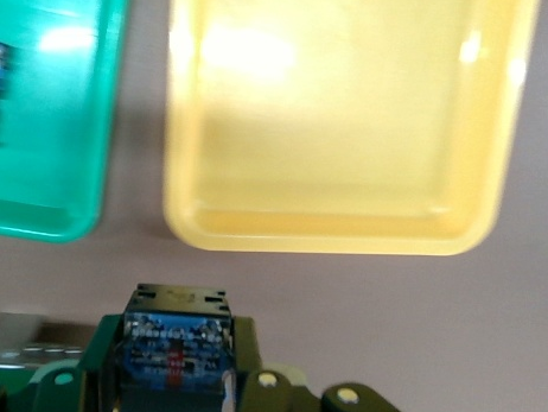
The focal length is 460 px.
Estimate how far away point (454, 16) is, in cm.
35.9
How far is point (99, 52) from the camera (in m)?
0.339
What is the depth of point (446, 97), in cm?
37.3
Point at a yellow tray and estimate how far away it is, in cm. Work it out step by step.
Position in the image: (351, 26)
Edge pixels: (169, 65), (524, 73)
Size in the image = sqrt((524 - 169)**2 + (73 - 65)**2) = 355 px
Actual size ~ 26.7 cm
Depth = focal length * actual size / size in the image = 460 * 26.7 / 355 = 34.6 cm
